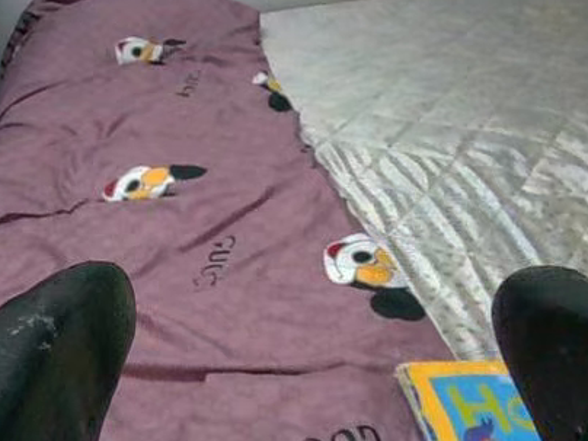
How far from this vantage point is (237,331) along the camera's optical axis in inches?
20.75

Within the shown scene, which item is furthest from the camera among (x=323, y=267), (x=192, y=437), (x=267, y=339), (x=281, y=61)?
(x=281, y=61)

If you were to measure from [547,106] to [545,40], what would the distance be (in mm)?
287

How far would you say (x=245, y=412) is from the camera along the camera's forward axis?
16.59 inches

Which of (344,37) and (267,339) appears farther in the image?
(344,37)

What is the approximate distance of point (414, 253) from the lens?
25.00 inches

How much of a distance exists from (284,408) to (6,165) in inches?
24.18

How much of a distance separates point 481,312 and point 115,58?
82.7cm

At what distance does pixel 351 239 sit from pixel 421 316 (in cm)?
12.6

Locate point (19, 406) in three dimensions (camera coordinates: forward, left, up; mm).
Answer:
(60, 29, -20)

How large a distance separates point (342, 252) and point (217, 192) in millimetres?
189

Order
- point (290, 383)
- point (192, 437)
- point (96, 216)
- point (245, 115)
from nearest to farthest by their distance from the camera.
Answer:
point (192, 437), point (290, 383), point (96, 216), point (245, 115)

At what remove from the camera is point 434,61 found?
1059 millimetres

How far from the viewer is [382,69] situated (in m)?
1.056

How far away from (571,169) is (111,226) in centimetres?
56.2

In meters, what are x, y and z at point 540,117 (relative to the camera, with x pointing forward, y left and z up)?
(0.864, -0.353, 0.147)

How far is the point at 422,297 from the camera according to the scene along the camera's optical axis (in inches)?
22.82

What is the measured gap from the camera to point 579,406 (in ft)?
0.249

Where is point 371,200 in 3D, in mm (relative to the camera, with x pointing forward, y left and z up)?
(725, -94, 24)

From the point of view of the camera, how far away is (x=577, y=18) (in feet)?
3.905

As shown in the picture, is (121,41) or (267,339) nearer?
(267,339)

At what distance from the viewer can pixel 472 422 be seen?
0.426 m

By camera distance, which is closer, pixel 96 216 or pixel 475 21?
pixel 96 216
